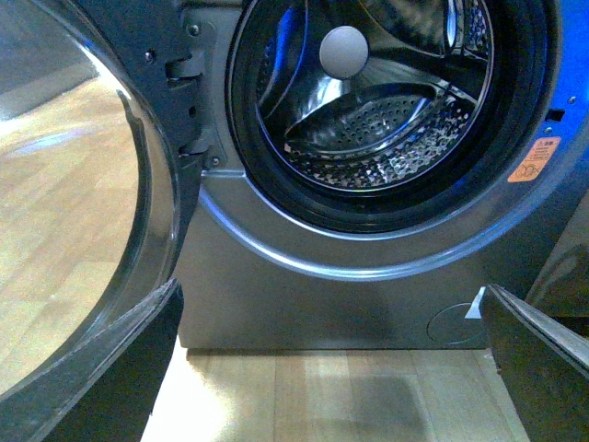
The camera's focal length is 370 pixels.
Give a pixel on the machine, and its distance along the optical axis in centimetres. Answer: 368,295, 59.5 cm
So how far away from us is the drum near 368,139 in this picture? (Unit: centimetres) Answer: 87.9
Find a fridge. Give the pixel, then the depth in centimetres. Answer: Not in view
